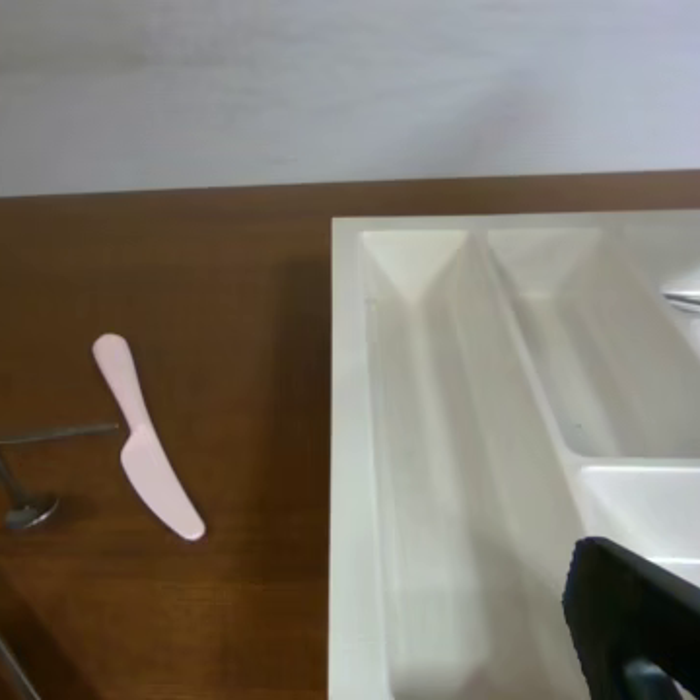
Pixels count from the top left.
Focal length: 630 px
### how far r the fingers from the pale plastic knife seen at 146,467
23.7 centimetres.

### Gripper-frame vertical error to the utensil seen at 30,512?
Down 13.0 centimetres.

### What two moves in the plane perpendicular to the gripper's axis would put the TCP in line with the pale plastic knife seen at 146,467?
Left 6.5 centimetres and down 12.3 centimetres.

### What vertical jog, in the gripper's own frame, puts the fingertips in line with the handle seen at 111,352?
Down 10.6 centimetres.

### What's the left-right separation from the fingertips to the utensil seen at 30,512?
Left 11.7 centimetres.

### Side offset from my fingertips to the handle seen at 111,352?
Left 10.3 centimetres.

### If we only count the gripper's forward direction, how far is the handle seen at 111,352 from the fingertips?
29.0 centimetres.

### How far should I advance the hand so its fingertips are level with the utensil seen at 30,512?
16.6 centimetres.

